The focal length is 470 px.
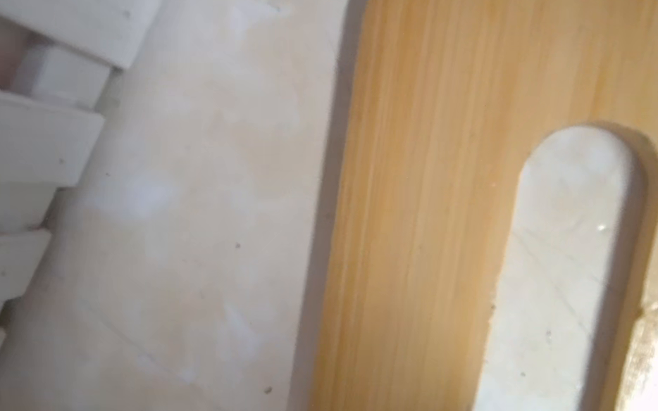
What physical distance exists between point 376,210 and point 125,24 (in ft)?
0.225

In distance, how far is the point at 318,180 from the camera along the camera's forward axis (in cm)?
12.0

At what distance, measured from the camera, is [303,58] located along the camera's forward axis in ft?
0.394

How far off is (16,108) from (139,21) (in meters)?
0.034

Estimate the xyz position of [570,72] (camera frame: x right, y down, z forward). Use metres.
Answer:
(0.054, -0.027, 0.110)

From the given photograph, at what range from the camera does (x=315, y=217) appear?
120 millimetres

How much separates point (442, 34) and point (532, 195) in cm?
4.0

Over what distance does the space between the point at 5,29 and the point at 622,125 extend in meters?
0.124

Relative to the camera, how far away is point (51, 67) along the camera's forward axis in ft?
0.328

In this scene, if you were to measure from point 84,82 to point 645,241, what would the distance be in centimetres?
13.2

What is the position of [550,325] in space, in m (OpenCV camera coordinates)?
(0.054, 0.028, 0.112)

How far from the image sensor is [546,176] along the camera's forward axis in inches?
4.43

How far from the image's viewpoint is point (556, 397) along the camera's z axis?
112mm

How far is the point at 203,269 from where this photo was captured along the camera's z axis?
0.408 feet

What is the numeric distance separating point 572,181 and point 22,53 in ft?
0.390

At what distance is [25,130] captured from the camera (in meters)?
0.099

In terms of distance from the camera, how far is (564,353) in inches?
4.39

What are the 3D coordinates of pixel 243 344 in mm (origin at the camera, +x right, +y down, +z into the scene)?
(-23, 35, 123)
